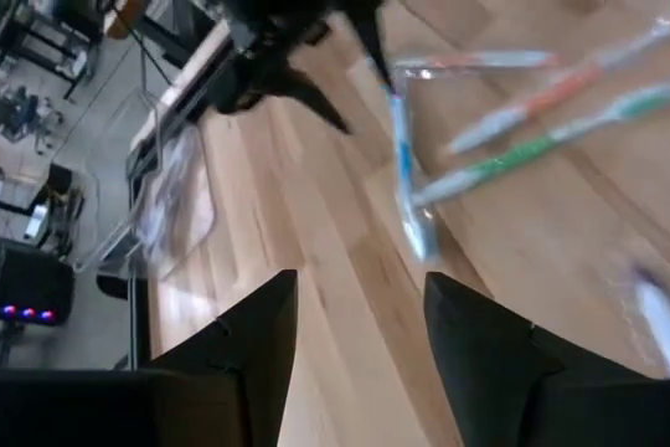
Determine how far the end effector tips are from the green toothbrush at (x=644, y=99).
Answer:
About 250 millimetres.
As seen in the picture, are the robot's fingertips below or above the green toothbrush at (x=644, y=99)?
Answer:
Below.
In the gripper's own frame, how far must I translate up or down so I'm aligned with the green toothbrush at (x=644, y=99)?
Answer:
45 millimetres up.
